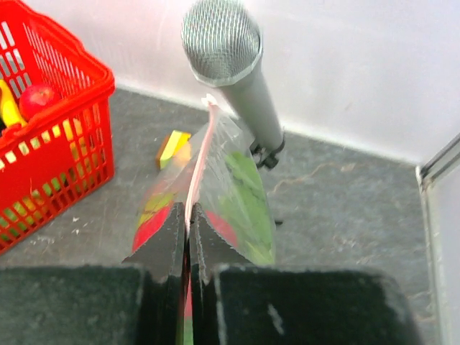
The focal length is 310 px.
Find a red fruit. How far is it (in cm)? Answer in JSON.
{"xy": [41, 96], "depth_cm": 56.0}
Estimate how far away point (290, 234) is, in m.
0.546
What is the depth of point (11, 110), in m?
0.564
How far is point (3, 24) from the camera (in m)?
0.558
